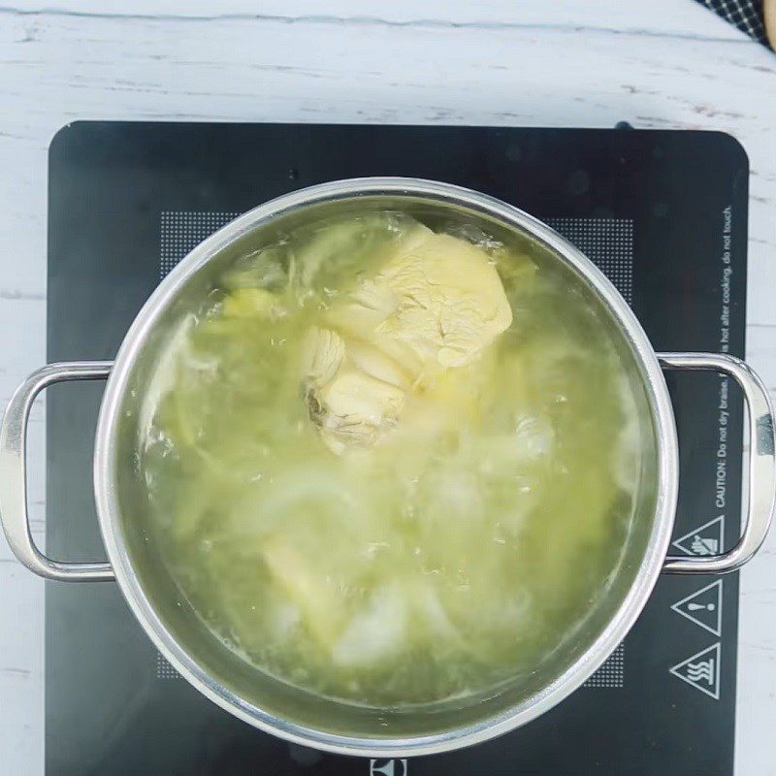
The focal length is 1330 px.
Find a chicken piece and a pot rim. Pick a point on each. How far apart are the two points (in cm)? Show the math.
Chicken piece: at (400, 336), depth ≈ 56.8 cm
Pot rim: at (448, 735), depth ≈ 55.8 cm
Offset in the image plane ≈ 16.9 cm
Depth offset = 56.8 - 55.8 = 1.0 cm
Straight-line distance = sqrt(offset in the image plane^2 + depth offset^2) = sqrt(16.9^2 + 1.0^2) = 16.9 cm
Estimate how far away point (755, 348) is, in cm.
66.3
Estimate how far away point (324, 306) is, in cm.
57.1
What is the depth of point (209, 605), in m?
0.584
